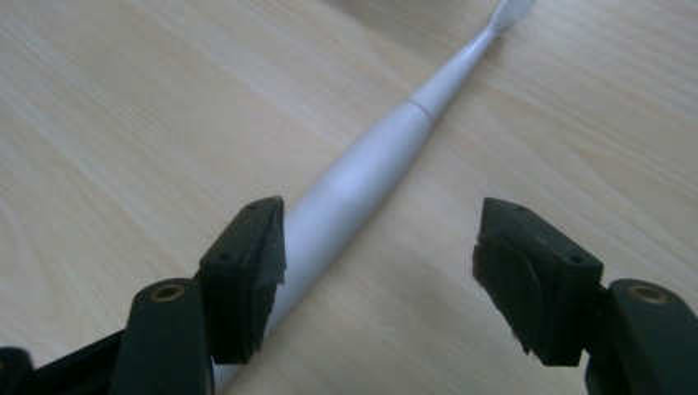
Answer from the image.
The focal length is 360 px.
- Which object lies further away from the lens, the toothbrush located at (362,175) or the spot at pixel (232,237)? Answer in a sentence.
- Ranking the toothbrush located at (362,175) and the spot at pixel (232,237) by depth, the farther comes out as the toothbrush located at (362,175).
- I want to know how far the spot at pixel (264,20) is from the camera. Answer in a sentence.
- Looking through the camera, the spot at pixel (264,20) is about 18.7 centimetres away.
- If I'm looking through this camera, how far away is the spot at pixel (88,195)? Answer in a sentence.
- The z-distance from the camera to the spot at pixel (88,195) is 16.5 centimetres.
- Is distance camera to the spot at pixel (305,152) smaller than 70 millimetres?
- no
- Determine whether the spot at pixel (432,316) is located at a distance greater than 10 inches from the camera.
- no
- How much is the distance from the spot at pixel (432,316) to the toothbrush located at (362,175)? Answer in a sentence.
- From the spot at pixel (432,316) to the toothbrush located at (362,175) it is 6.2 centimetres.
